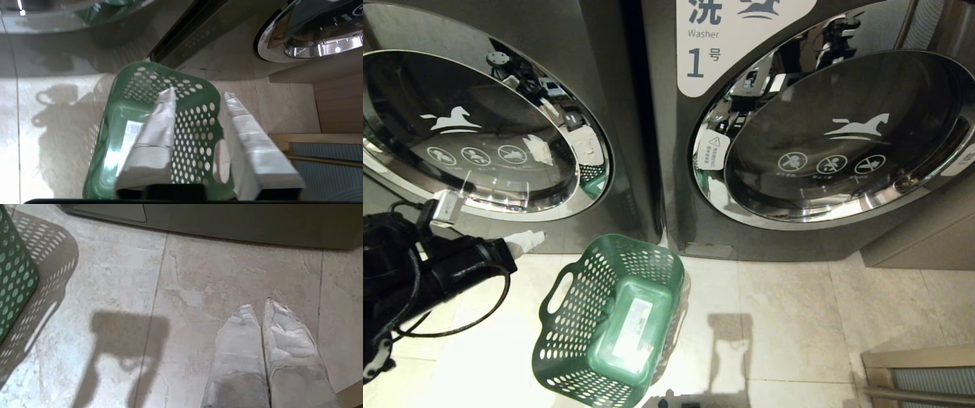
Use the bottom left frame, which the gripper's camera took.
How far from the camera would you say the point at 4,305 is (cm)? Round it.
about 75 cm

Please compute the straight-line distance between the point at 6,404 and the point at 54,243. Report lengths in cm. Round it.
about 34 cm

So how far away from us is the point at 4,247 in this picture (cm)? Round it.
about 68 cm

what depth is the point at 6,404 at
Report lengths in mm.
about 779 mm

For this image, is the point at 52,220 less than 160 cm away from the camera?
yes

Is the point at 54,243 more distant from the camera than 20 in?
yes

